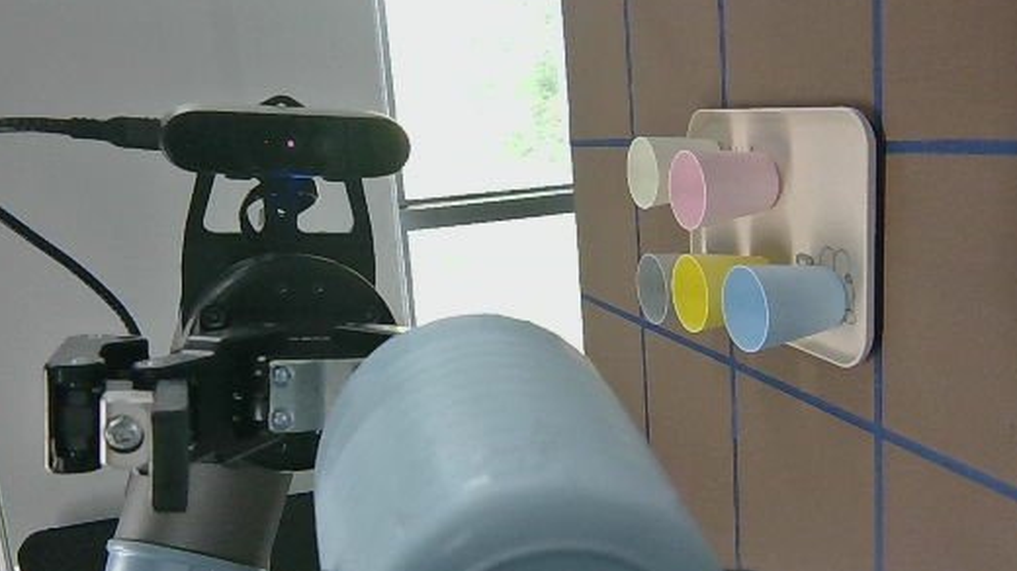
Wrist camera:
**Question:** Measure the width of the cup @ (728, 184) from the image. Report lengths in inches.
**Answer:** about 2.6 inches

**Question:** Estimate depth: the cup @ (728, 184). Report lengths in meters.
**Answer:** about 0.839 meters

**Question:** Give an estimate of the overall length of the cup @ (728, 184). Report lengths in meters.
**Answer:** about 0.102 meters

